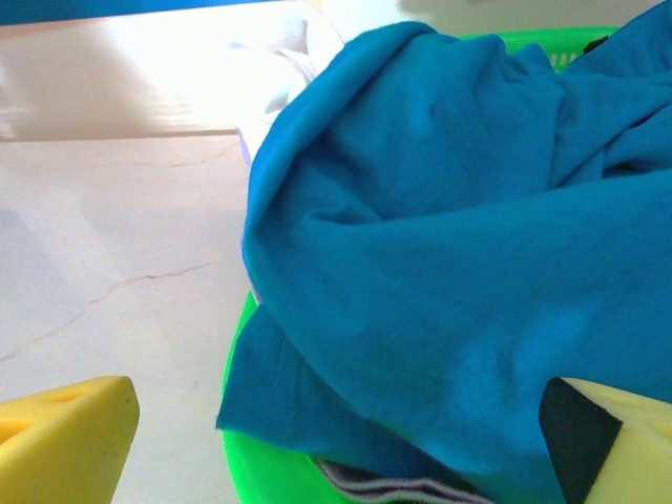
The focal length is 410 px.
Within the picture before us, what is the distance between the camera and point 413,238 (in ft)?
0.342

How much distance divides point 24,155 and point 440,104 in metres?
0.538

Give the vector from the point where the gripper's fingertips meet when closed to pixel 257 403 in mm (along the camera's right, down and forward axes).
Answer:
(-21, 5, 10)

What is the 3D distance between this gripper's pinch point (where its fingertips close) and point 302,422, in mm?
15

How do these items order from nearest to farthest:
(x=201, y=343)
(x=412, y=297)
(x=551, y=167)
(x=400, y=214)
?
(x=412, y=297)
(x=400, y=214)
(x=551, y=167)
(x=201, y=343)

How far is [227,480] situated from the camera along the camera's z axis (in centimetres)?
19.1

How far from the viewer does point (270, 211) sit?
0.118m

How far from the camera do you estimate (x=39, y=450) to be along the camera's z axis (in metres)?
0.065

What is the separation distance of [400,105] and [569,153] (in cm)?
8.2

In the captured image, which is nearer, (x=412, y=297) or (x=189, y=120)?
(x=412, y=297)

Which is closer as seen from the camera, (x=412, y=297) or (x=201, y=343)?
(x=412, y=297)

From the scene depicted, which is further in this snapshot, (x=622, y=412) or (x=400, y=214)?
(x=400, y=214)

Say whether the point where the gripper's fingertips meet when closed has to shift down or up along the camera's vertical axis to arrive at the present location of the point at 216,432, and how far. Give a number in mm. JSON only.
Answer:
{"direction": "down", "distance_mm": 58}

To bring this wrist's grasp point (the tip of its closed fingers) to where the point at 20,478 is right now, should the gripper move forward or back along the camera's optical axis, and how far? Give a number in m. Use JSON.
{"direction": "back", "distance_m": 0.032}

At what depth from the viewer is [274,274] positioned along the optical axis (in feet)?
0.343

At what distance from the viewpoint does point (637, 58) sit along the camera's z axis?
0.267 m

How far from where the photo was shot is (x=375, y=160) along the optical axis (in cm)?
13.7

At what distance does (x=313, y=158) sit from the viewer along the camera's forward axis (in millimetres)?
137

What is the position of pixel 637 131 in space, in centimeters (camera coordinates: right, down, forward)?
(13.7, -5.4, 18.4)

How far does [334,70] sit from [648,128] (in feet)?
0.474

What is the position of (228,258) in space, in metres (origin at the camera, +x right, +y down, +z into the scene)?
(-0.080, 0.005, 0.311)

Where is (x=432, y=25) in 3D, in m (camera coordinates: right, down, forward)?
(0.091, -0.211, 0.382)

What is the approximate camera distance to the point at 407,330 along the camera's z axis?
0.313 ft

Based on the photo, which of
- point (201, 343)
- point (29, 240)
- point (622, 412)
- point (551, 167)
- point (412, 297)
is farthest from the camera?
point (29, 240)

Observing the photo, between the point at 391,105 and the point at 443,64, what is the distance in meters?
0.039

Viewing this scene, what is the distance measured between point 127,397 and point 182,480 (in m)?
0.129

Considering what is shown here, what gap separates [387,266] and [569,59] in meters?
0.323
